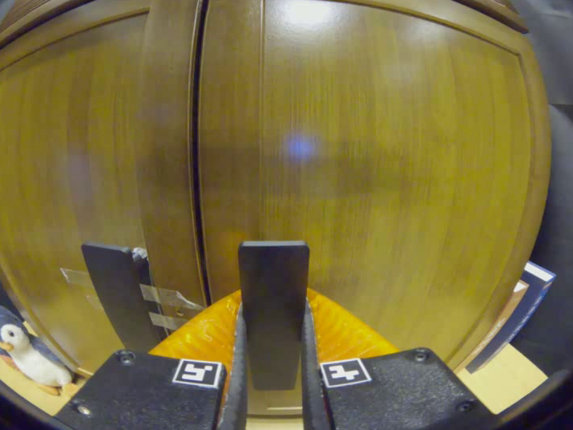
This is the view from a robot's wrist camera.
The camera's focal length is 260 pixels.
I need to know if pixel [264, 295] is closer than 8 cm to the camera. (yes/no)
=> no
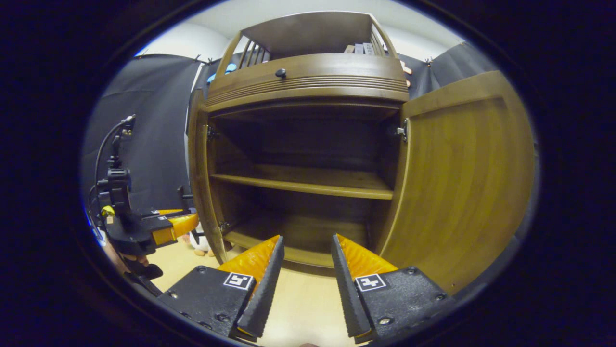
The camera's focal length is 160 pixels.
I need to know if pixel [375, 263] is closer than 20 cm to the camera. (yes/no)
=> yes
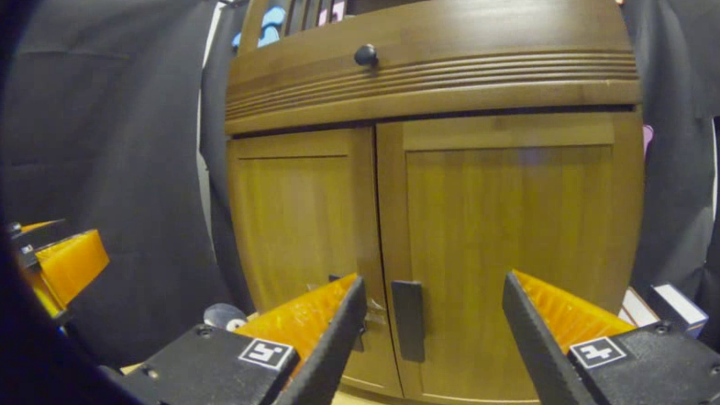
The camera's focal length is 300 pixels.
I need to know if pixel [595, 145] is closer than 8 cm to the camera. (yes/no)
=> no
